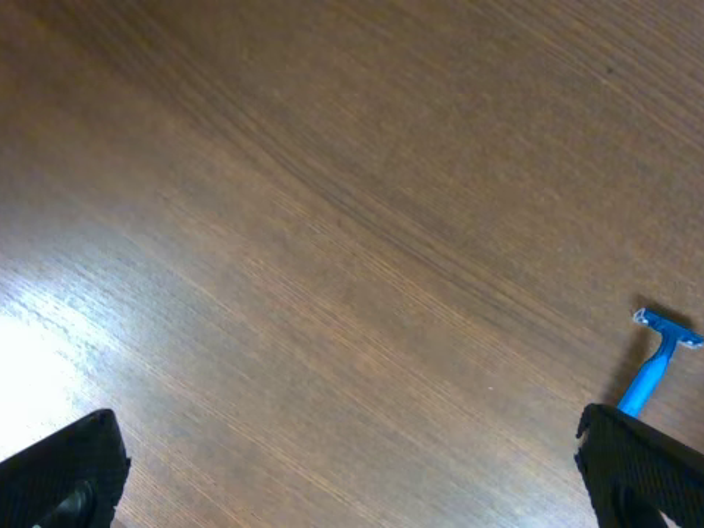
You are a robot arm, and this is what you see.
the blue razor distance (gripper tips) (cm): 29.8
